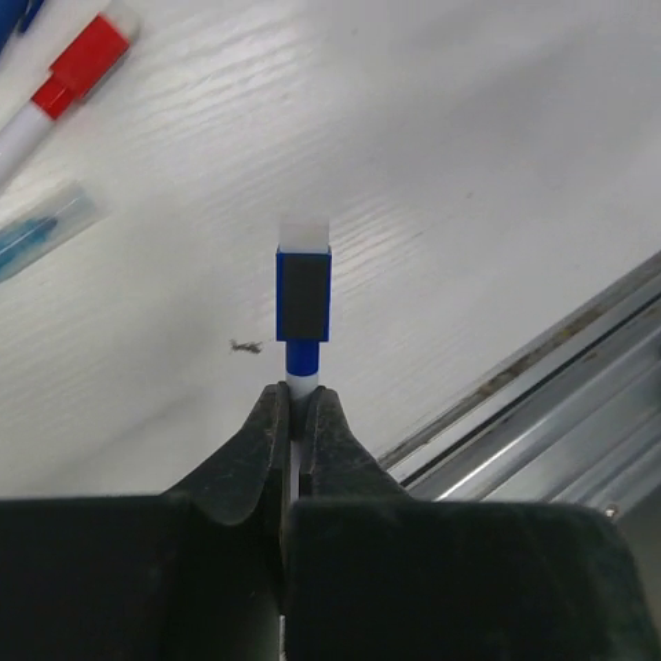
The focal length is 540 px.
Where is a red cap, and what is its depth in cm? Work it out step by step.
Pixel: (92, 54)
Edge pixels: (43, 109), (116, 28)
Apparent size = sqrt((116 - 43)^2 + (109 - 28)^2) = 109 px
Real size ≈ 3.3 cm
Depth = focal length * real size / apparent size = 540 * 3.3 / 109 = 16.3 cm
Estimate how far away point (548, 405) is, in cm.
27.5
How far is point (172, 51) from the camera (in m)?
0.177
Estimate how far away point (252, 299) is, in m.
0.203
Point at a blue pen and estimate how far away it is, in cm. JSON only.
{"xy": [62, 216], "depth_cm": 17.3}
